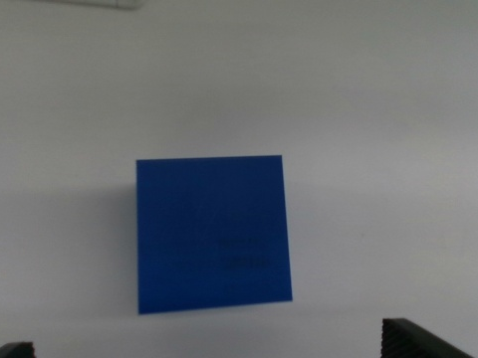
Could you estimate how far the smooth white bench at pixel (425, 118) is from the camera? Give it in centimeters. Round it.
Approximately 20 cm.

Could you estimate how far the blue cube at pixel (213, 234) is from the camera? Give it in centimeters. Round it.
Approximately 15 cm.

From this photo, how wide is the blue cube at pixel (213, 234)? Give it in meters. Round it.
Approximately 0.05 m.

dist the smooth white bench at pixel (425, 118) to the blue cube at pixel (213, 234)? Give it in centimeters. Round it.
Approximately 11 cm.

